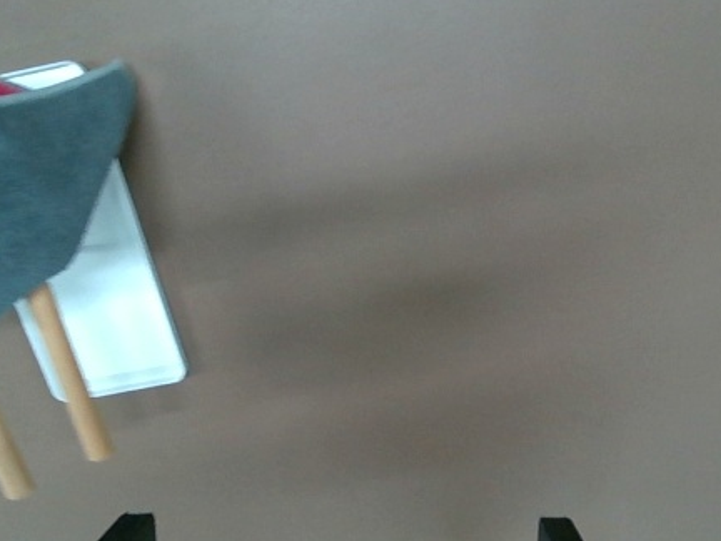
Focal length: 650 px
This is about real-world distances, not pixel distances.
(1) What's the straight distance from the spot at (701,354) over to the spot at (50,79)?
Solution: My estimate is 51.7cm.
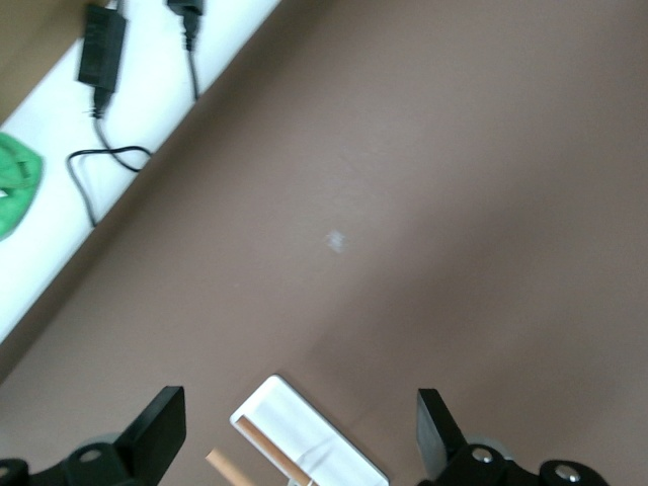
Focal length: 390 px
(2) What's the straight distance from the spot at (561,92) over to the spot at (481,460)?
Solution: My estimate is 54.0cm.
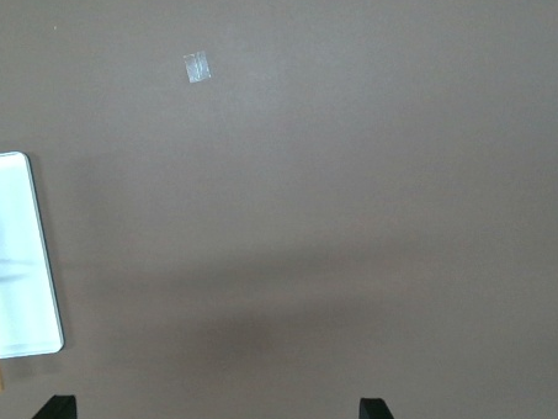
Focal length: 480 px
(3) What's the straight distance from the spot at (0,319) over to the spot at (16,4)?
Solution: My estimate is 36.2cm.
